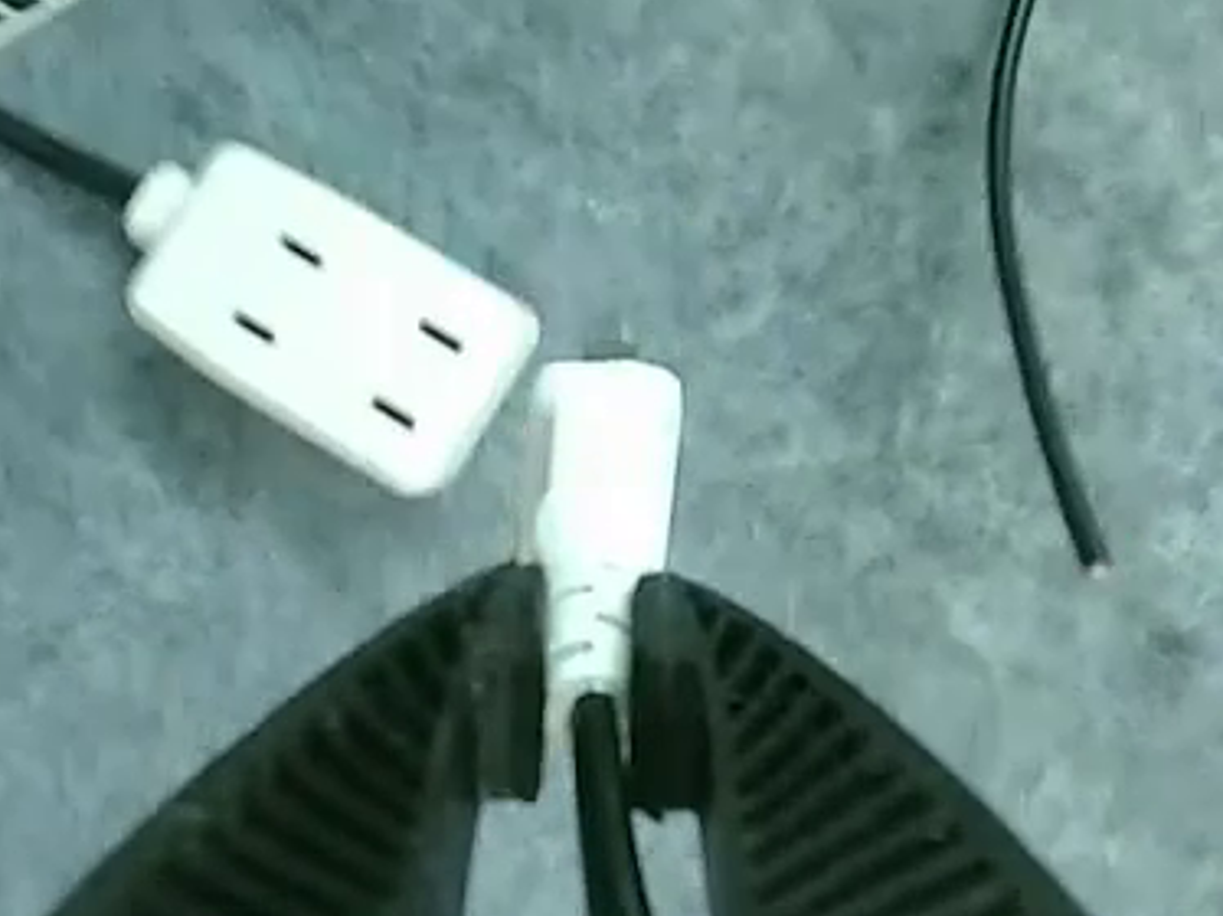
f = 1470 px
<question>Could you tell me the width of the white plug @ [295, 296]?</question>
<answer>about 2.9 cm</answer>
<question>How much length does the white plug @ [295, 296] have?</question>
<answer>about 5.9 cm</answer>
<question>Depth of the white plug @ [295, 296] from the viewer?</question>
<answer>about 19.7 cm</answer>
